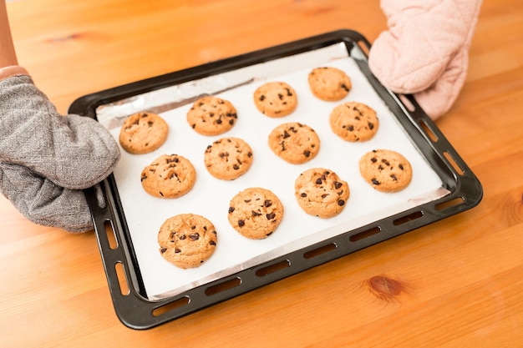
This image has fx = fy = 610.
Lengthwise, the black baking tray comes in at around 43.9cm.
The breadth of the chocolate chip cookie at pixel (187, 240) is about 7.1cm.
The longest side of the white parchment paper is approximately 38.1cm.
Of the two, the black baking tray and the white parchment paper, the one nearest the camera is the black baking tray.
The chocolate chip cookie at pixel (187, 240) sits 72.8cm from the camera.
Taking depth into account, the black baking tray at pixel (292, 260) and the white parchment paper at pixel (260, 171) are 15.3cm apart.
